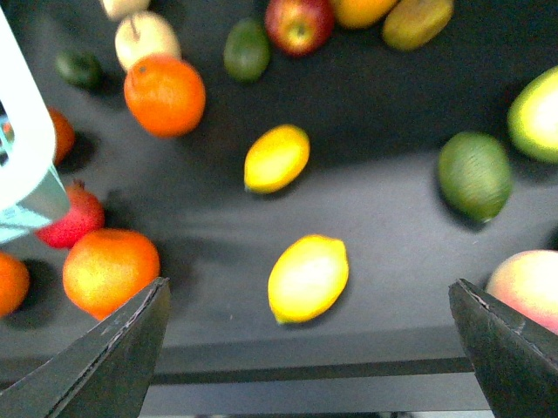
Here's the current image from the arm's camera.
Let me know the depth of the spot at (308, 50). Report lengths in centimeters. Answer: It's about 40.6 centimeters away.
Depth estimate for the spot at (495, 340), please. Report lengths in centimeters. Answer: It's roughly 8.1 centimeters from the lens.
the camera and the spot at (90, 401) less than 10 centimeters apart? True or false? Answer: true
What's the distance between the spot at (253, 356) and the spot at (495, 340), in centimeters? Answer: Best guess: 28.0 centimeters.
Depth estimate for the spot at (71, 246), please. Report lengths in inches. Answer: Roughly 15.3 inches.
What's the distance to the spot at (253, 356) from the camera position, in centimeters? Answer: Its depth is about 32.8 centimeters.
